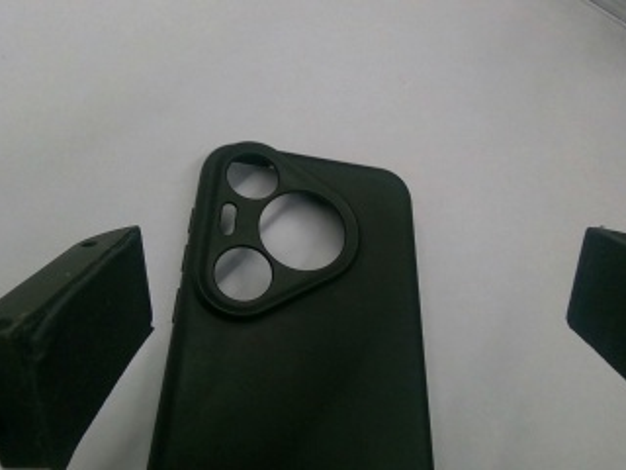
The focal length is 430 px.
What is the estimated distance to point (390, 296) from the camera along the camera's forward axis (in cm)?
13.9

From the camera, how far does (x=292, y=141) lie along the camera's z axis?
0.565 feet

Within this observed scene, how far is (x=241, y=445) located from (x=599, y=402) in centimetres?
12.9

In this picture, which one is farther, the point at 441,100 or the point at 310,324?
the point at 441,100

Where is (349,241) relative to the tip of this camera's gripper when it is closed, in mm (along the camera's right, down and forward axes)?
(2, 0, 31)

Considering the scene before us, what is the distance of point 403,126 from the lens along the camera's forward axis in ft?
0.625

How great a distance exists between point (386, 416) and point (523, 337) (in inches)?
2.67

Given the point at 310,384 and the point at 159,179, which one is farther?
the point at 159,179

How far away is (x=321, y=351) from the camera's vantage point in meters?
0.125

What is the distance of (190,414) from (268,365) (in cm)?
2.4

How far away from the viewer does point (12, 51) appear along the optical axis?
6.34 inches

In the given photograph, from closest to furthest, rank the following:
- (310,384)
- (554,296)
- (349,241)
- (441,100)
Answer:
1. (310,384)
2. (349,241)
3. (554,296)
4. (441,100)

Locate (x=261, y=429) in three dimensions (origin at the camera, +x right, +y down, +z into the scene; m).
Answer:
(-0.014, 0.052, 0.113)

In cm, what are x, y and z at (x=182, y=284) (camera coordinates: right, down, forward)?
(-3.9, 1.5, 12.8)

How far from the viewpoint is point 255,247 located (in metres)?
0.134

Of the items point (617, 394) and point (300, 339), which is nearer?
point (300, 339)

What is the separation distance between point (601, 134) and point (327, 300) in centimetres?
18.6

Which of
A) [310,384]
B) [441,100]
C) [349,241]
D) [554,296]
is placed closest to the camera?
[310,384]

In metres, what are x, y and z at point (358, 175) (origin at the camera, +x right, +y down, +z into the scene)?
(0.017, -0.022, 0.159)

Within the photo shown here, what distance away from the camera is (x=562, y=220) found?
187 mm

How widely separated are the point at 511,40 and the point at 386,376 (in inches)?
8.32

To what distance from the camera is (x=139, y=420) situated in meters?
0.117

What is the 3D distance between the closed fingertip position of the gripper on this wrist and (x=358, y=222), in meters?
0.038

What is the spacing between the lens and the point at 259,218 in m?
0.139

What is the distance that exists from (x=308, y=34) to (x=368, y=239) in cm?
11.5

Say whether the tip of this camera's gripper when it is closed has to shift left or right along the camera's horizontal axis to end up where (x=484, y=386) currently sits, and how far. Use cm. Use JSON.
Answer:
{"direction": "right", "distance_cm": 4.9}

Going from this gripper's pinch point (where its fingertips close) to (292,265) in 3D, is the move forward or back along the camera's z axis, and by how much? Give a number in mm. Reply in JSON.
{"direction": "forward", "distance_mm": 37}
